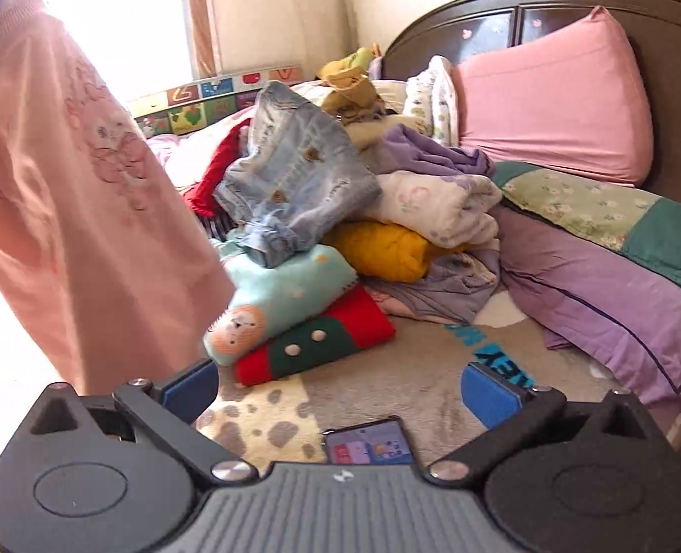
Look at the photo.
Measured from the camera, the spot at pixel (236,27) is 149.1cm away.
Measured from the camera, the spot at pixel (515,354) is 37.9cm away.
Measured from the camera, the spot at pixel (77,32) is 121.7cm away.
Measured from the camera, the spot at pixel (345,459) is 29.2cm away.
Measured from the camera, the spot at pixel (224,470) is 5.5cm away.
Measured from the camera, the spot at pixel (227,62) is 156.0cm away.
